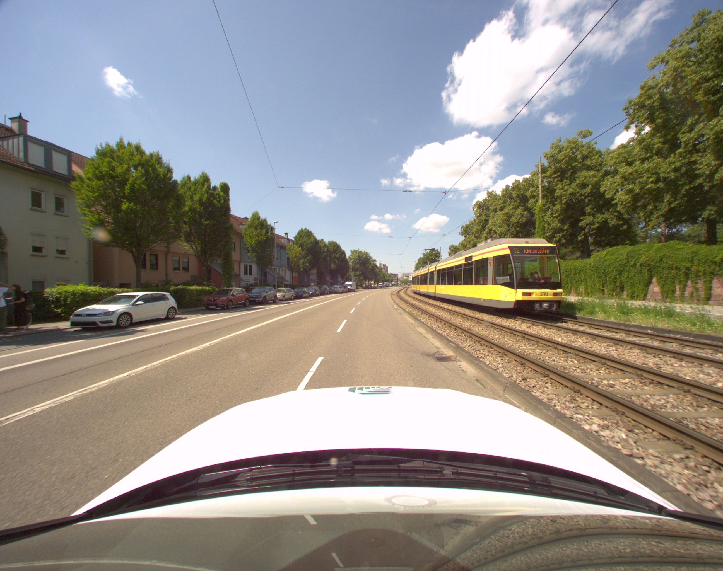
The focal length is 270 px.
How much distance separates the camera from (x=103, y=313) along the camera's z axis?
10.8m

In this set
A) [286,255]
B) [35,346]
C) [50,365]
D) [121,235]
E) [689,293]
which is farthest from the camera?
[286,255]

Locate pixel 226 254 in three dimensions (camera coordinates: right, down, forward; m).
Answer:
(-13.77, -2.84, 26.54)

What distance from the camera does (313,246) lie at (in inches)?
2075

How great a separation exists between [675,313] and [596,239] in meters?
31.1

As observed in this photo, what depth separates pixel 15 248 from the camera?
1591 centimetres

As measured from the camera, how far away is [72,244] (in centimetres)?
1855

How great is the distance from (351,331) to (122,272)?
76.4 ft

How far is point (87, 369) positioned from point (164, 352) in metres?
1.34

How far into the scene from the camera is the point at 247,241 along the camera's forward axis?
112ft

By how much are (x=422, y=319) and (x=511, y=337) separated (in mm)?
4007

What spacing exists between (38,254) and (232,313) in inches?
516

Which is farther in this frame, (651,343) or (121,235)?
(121,235)

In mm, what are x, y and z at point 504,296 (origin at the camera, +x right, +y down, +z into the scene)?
(5682, 520, 11123)

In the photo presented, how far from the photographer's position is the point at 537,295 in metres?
10.0

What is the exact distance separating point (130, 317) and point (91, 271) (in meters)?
12.6

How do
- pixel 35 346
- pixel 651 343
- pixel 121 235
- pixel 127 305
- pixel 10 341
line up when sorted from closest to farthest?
pixel 651 343 → pixel 35 346 → pixel 10 341 → pixel 127 305 → pixel 121 235

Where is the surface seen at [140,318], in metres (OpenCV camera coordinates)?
(-10.12, 1.54, 12.10)

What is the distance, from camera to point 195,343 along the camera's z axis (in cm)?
727

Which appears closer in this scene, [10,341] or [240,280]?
[10,341]

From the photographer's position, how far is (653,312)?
8555 millimetres

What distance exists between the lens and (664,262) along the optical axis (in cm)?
1351

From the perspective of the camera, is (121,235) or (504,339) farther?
(121,235)
